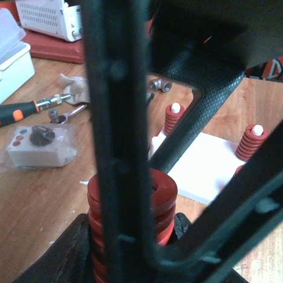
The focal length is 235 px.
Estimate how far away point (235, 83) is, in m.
0.105
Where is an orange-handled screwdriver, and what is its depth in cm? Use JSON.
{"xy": [5, 115], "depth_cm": 43.5}
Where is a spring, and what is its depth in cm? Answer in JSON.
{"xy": [158, 196], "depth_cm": 7.2}
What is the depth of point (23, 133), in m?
0.381
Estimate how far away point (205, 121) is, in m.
0.106
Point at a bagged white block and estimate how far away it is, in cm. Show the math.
Pixel: (40, 145)
Edge pixels: (29, 126), (33, 169)
Apparent size = sqrt((33 - 29)^2 + (169 - 126)^2) = 43 px
Physical size: about 7.2 cm
Depth = focal length * physical size / apparent size = 235 * 7.2 / 43 = 39.3 cm
